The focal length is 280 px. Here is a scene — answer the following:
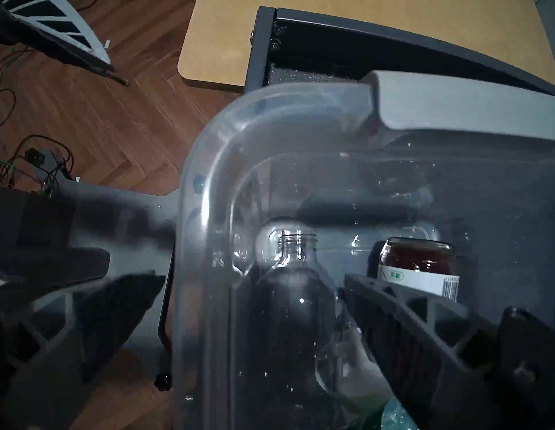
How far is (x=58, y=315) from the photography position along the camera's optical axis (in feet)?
0.219

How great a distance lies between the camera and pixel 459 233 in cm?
25.3

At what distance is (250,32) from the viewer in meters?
0.326

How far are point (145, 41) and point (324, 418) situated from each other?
4.416 ft

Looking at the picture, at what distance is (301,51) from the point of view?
226 mm

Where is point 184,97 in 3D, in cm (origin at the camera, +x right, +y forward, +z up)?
(-35.8, 102.7, 46.0)

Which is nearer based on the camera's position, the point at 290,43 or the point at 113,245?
the point at 290,43

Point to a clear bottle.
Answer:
(290, 290)

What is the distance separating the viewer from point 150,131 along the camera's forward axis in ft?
3.305

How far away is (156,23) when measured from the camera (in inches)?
41.05

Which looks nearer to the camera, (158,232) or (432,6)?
(432,6)

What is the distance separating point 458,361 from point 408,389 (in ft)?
0.067

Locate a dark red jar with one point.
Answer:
[418, 262]

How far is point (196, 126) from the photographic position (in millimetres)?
1022

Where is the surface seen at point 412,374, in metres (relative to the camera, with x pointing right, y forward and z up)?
(0.036, 0.071, -0.042)

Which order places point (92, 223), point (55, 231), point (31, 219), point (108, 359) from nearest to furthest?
point (108, 359) < point (31, 219) < point (55, 231) < point (92, 223)

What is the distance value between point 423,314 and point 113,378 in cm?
122.6

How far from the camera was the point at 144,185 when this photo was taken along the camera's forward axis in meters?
0.989

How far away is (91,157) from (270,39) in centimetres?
106.9
